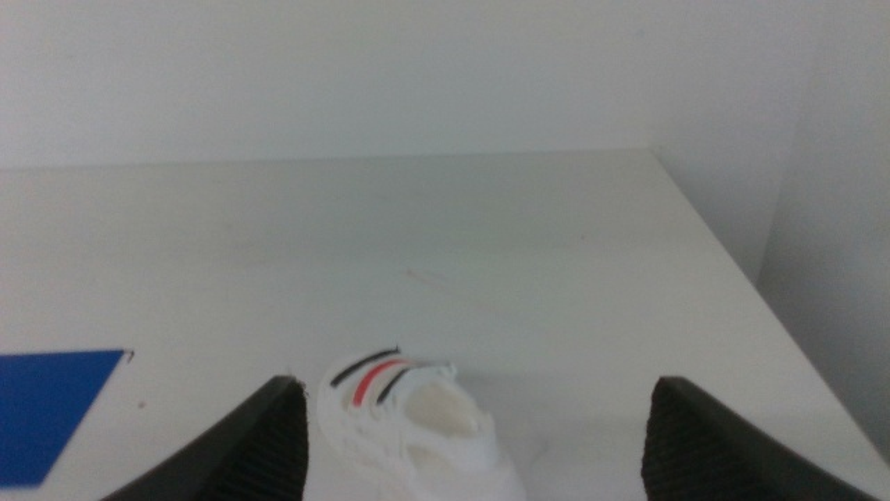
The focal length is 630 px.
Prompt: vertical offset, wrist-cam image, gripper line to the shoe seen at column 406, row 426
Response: 9.1 cm down

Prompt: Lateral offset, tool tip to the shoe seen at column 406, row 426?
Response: 2.3 cm left

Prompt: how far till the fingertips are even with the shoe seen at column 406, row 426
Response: ~12.2 cm

